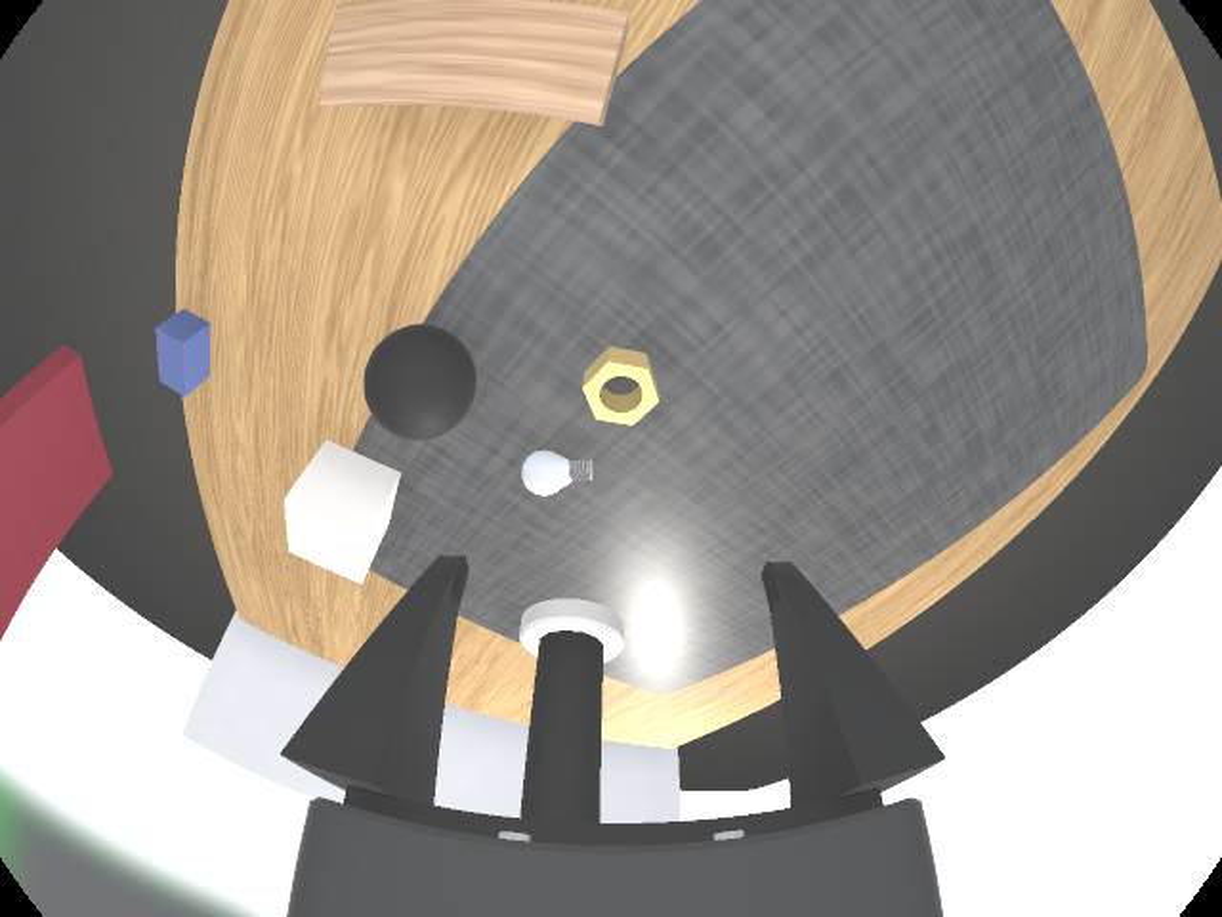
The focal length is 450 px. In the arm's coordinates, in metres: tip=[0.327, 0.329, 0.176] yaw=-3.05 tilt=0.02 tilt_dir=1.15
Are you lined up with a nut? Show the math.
Nut: at (613, 402)
Spot straight below the gripper: (618, 365)
Gap right in the picture ~ -0.002 m
Gap up in the picture ~ -0.017 m
Picture right, in the arm's axes = (cos(yaw), sin(yaw)) = (cos(-3.05), sin(-3.05)) = (-0.996, -0.091)
Picture up, in the arm's axes = (-sin(yaw), cos(yaw)) = (0.091, -0.996)
Move = gap right * picture right + gap up * picture up = -0.002 * (-0.996, -0.091) + (-0.017) * (0.091, -0.996) = (0.000, 0.017) m
Goal = tip + move = (0.327, 0.329) + (0.000, 0.017) = (0.327, 0.346) m
Length of the move = sqrt(0.000**2 + 0.017**2) = 0.017 m
Lined up (within 0.02 m)? 0.017 < 0.02, so yes
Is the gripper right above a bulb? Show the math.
Bulb: at (552, 472)
Spot straight below the gripper: (618, 365)
Gap right in the picture ~ -0.032 m
Gap up in the picture ~ -0.053 m
Picture right, in the arm's axes = (cos(yaw), sin(yaw)) = (cos(-3.05), sin(-3.05)) = (-0.996, -0.091)
Picture up, in the arm's axes = (-sin(yaw), cos(yaw)) = (0.091, -0.996)
Move = gap right * picture right + gap up * picture up = -0.032 * (-0.996, -0.091) + (-0.053) * (0.091, -0.996) = (0.027, 0.056) m
Goal = tip + move = (0.327, 0.329) + (0.027, 0.056) = (0.354, 0.385) m
Length of the move = sqrt(0.027**2 + 0.056**2) = 0.062 m
Lined up (within 0.02 m)? 0.062 >= 0.02, so no
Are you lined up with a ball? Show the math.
Ball: at (421, 383)
Spot straight below the gripper: (618, 365)
Gap right in the picture ~ -0.081 m
Gap up in the picture ~ 0.016 m, after correcting for the viewing angle (in raw pixels, the point is below the landing spot)
Picture right, in the arm's axes = (cos(yaw), sin(yaw)) = (cos(-3.05), sin(-3.05)) = (-0.996, -0.091)
Picture up, in the arm's axes = (-sin(yaw), cos(yaw)) = (0.091, -0.996)
Move = gap right * picture right + gap up * picture up = -0.081 * (-0.996, -0.091) + 0.016 * (0.091, -0.996) = (0.082, -0.009) m
Goal = tip + move = (0.327, 0.329) + (0.082, -0.009) = (0.409, 0.320) m
Length of the move = sqrt(0.082**2 + (-0.009)**2) = 0.082 m
Lined up (within 0.02 m)? 0.082 >= 0.02, so no
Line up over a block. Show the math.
Block: at (476, 56)
Spot straight below the gripper: (618, 365)
Gap right in the picture ~ -0.052 m
Gap up in the picture ~ 0.140 m
Picture right, in the arm's axes = (cos(yaw), sin(yaw)) = (cos(-3.05), sin(-3.05)) = (-0.996, -0.091)
Picture up, in the arm's axes = (-sin(yaw), cos(yaw)) = (0.091, -0.996)
Move = gap right * picture right + gap up * picture up = -0.052 * (-0.996, -0.091) + 0.140 * (0.091, -0.996) = (0.065, -0.135) m
Goal = tip + move = (0.327, 0.329) + (0.065, -0.135) = (0.392, 0.194) m
Length of the move = sqrt(0.065**2 + (-0.135)**2) = 0.150 m
Lined up before moving (within 0.02 m)? 0.150 >= 0.02, so no
